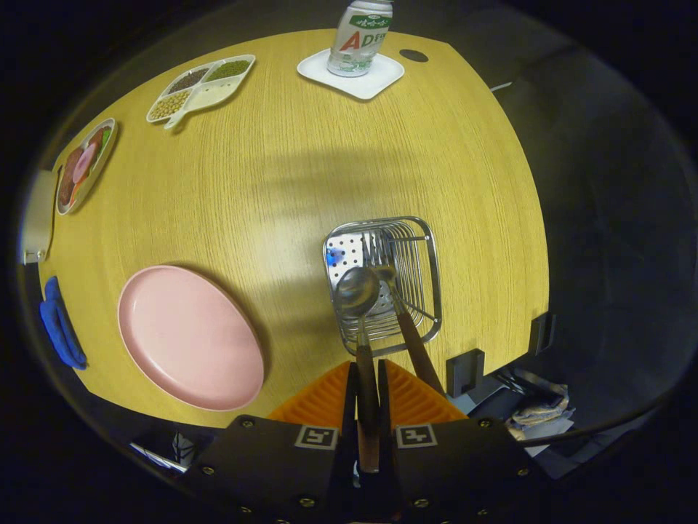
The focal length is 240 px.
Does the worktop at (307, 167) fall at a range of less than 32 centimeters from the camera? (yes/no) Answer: yes
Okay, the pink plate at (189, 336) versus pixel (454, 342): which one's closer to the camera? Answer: pink plate at (189, 336)
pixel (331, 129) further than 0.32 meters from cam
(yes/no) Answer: no
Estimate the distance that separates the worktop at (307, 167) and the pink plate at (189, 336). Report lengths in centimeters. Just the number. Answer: 26.8
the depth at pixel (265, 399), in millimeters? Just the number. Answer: 251
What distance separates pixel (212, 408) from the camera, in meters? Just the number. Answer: 0.211
